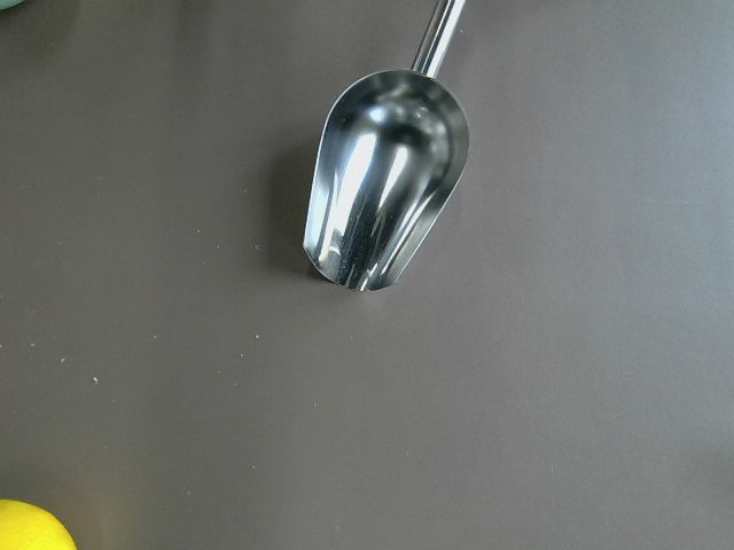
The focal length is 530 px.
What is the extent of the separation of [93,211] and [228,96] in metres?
0.129

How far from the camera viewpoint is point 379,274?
14.07 inches

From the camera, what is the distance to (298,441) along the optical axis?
36.0cm

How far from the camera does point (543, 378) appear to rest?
14.47 inches

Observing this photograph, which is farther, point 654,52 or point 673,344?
point 654,52

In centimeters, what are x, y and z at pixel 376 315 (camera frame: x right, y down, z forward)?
(0.6, 3.0, 37.3)

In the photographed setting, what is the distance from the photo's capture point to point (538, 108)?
15.66 inches

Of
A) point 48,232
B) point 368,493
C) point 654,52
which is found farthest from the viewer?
point 654,52

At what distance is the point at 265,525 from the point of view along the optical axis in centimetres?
35.2

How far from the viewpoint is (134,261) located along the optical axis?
378 millimetres

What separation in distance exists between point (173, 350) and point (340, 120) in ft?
0.639

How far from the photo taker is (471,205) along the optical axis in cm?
38.6

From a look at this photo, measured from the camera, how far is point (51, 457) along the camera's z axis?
0.357m

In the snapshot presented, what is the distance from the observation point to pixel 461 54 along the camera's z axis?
404mm

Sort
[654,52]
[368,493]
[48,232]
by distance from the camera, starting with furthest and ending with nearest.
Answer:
1. [654,52]
2. [48,232]
3. [368,493]

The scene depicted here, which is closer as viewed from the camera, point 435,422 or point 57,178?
point 435,422

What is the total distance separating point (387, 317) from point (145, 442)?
0.607ft

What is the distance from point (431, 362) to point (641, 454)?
0.508ft

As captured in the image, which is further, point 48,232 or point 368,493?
point 48,232

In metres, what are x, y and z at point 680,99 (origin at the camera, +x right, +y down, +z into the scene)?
(0.236, -0.132, 0.400)

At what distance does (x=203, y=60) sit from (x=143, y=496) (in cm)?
31.6

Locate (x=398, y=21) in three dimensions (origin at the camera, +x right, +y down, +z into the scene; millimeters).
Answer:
(23, -194, 408)

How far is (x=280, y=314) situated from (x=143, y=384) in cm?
10.4
